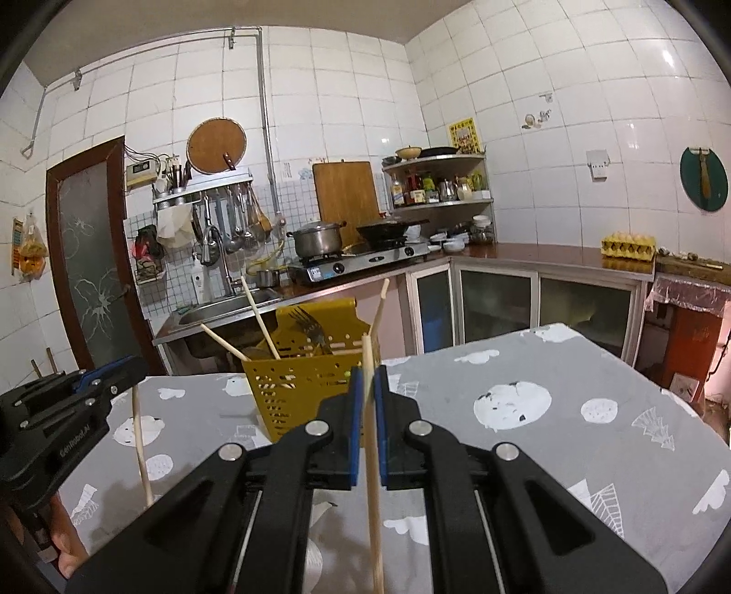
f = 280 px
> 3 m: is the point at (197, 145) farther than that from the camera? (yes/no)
No
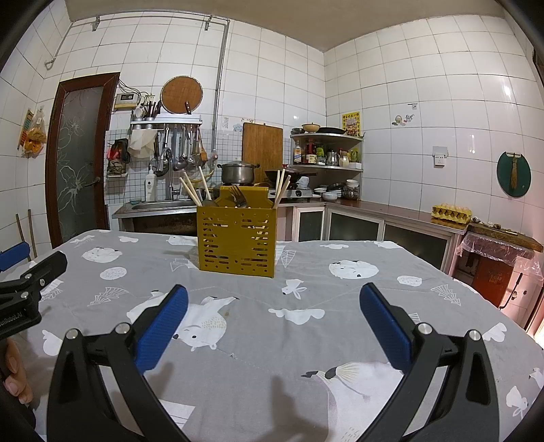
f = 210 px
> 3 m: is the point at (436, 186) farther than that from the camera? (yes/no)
No
